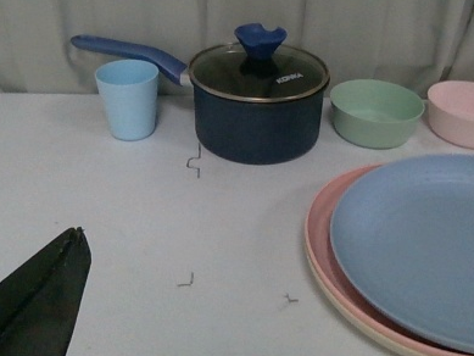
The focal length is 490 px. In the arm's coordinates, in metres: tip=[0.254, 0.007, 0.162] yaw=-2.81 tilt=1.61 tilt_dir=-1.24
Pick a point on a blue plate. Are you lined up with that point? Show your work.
Blue plate: pixel (464, 239)
Spot straight below the gripper: below the picture
Error right in the picture ≈ 0.218 m
Error up in the picture ≈ 0.271 m
Picture right, in the arm's axes = (cos(yaw), sin(yaw)) = (cos(-2.81), sin(-2.81)) = (-0.946, -0.326)
Picture up, in the arm's axes = (-sin(yaw), cos(yaw)) = (0.326, -0.946)
Move = error right * picture right + error up * picture up = 0.218 * (-0.946, -0.326) + 0.271 * (0.326, -0.946) = (-0.118, -0.327) m
Target = tip + move = (0.254, 0.007) + (-0.118, -0.327) = (0.136, -0.320) m
Distance to move = sqrt((-0.118)^2 + (-0.327)^2) = 0.348 m
Lined up (within 0.02 m)? 0.348 >= 0.02, so no
